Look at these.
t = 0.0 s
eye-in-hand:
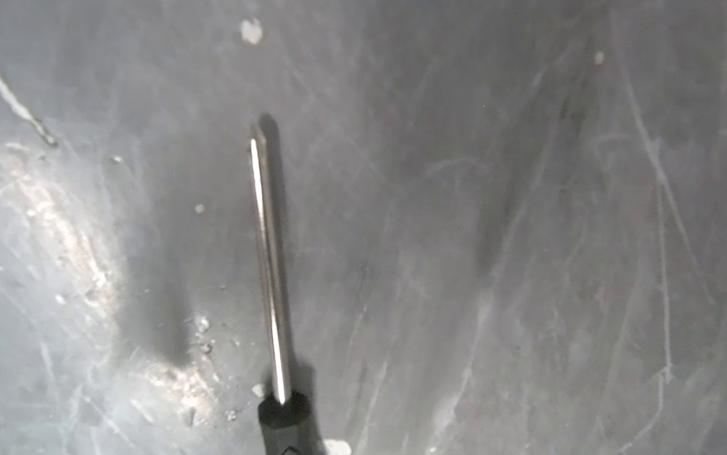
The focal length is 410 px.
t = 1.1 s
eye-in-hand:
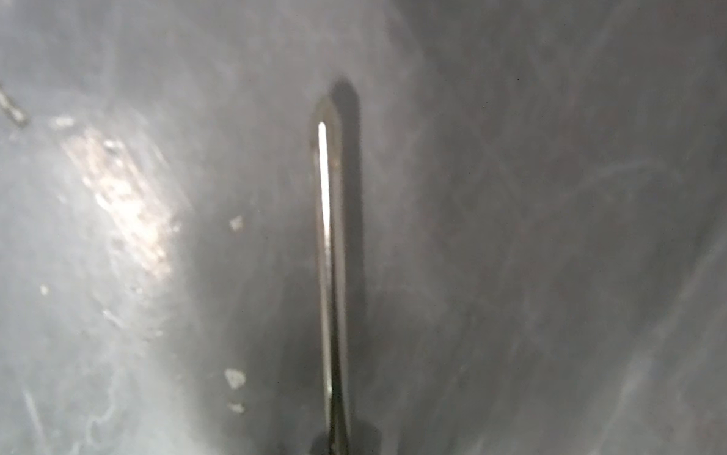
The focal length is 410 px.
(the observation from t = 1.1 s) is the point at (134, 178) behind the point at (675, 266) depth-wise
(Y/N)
N
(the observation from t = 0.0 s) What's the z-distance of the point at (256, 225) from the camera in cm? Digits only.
10.3
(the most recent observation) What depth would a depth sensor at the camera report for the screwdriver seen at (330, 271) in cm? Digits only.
7.0
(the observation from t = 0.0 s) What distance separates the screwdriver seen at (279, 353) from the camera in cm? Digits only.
11.3
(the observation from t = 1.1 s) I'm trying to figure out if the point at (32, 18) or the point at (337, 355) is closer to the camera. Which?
point at (32, 18)
